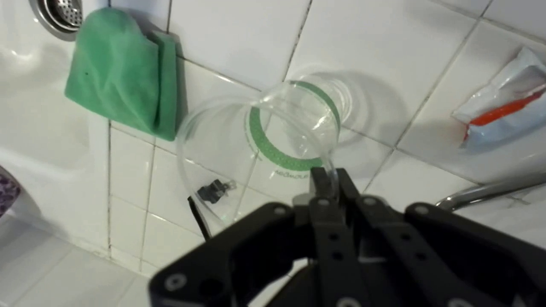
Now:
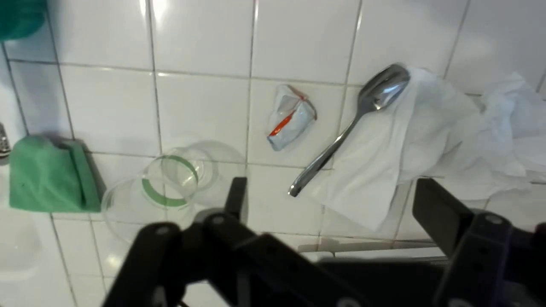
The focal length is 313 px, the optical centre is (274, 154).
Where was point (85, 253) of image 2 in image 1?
[136, 180]
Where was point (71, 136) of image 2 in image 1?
[165, 28]
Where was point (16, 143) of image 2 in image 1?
[91, 14]
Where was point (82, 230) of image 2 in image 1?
[141, 152]
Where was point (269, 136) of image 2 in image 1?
[469, 125]
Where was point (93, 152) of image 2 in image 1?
[186, 60]
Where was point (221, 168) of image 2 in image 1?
[354, 142]
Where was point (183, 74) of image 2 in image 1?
out of view
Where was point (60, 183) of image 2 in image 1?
[134, 87]
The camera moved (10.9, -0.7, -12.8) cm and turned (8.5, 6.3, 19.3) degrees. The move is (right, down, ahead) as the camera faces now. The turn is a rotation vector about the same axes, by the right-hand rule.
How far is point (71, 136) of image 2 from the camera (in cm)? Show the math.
In image 1: (165, 28)
Lens distortion: small
With the camera's turn undone = (165, 28) rotated by (-8.5, -6.3, -19.3) degrees = (101, 122)
Shift in x = 101 - 71 = 30 px
Pixels from centre = 101 - 274 = -173 px
Depth = (focal length × move right - pixels from centre × move ahead) / shift = (313 × 10.9 - (-173) × (-12.8)) / 30 = (3411.7 - 2214.4) / 30 = 1197.3 / 30 = 39.9 cm
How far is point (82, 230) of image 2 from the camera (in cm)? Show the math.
In image 1: (141, 152)
Lens distortion: small
With the camera's turn undone = (141, 152) rotated by (-8.5, -6.3, -19.3) degrees = (111, 253)
Shift in x = 111 - 82 = 29 px
Pixels from centre = 111 - 274 = -163 px
Depth = (focal length × move right - pixels from centre × move ahead) / shift = (313 × 10.9 - (-163) × (-12.8)) / 29 = (3411.7 - 2086.4) / 29 = 1325.3 / 29 = 45.7 cm
